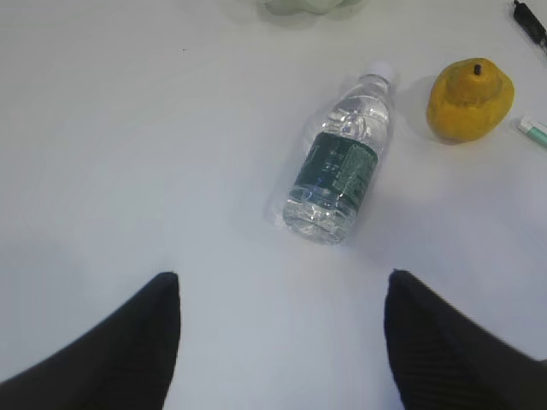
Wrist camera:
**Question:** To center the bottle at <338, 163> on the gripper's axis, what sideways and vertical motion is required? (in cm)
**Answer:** The gripper should go 4.9cm right and 3.0cm down.

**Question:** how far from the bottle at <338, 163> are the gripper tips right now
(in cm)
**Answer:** It's 23.6cm.

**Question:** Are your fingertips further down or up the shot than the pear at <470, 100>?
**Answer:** The fingertips are further down in the shot.

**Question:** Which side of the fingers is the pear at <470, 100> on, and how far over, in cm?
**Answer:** Probably 15.9cm right.

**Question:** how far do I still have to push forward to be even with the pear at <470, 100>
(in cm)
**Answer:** Around 25.4cm forward.

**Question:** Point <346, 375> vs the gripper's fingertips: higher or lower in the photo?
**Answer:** Point <346, 375> is lower in the photo.

